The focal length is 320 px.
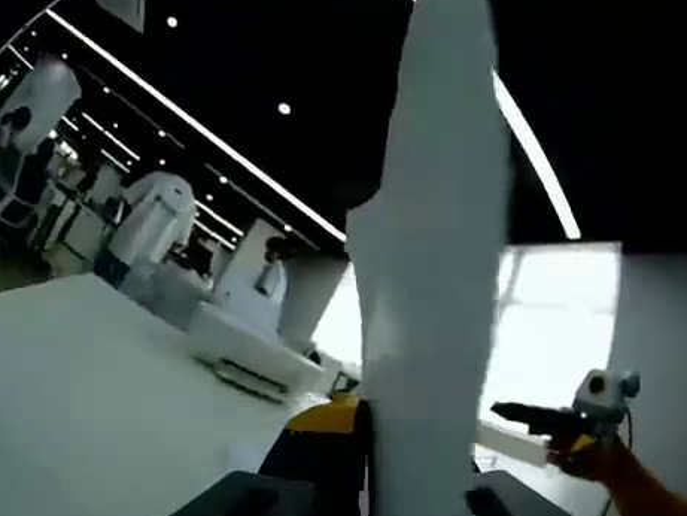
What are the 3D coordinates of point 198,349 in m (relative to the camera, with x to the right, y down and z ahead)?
(-0.407, 0.256, 0.790)

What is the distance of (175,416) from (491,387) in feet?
8.740

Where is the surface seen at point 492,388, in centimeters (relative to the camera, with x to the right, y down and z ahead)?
(128.3, 114.4, 234.6)

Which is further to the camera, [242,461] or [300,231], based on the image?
[300,231]

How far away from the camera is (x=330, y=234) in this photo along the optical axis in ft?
19.350

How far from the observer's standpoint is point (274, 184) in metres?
4.331

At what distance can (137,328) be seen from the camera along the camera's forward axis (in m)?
0.678

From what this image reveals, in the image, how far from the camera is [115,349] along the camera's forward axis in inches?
17.86

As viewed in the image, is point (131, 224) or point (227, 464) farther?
point (131, 224)

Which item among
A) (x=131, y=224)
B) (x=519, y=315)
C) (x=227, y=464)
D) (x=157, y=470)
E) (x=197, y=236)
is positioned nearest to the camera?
(x=157, y=470)

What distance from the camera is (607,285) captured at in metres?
1.930

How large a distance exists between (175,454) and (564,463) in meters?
0.488

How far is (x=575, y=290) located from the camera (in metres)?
2.173

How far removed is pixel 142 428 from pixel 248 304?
0.871m

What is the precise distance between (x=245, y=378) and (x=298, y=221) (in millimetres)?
5147

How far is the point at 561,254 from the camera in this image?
246.9 cm

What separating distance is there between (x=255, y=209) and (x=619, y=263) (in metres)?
5.979

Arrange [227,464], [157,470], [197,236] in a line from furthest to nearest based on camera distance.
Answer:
1. [197,236]
2. [227,464]
3. [157,470]

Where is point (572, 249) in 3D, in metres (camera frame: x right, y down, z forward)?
(2.147, -0.069, 2.377)

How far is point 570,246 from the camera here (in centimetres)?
241.2

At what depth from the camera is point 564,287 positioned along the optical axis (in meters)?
2.294

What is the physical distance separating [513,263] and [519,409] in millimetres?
2994

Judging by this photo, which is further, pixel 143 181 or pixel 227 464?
pixel 143 181
